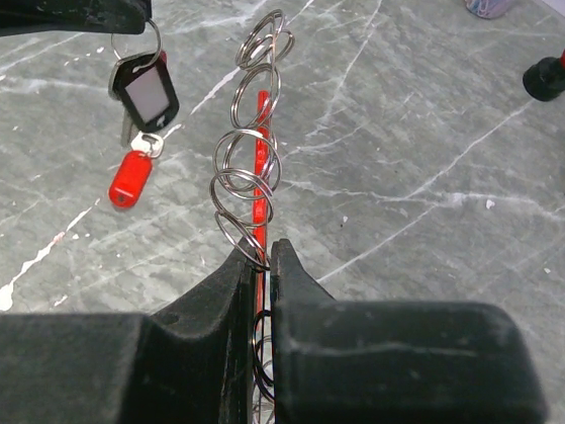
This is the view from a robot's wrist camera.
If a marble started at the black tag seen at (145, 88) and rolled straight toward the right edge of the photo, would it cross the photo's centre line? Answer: yes
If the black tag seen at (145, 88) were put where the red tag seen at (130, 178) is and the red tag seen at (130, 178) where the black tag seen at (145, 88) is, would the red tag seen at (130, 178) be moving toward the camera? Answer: yes
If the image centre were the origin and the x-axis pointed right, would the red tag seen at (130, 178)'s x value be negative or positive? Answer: negative
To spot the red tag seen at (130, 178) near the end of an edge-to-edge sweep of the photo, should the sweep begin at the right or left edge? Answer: right
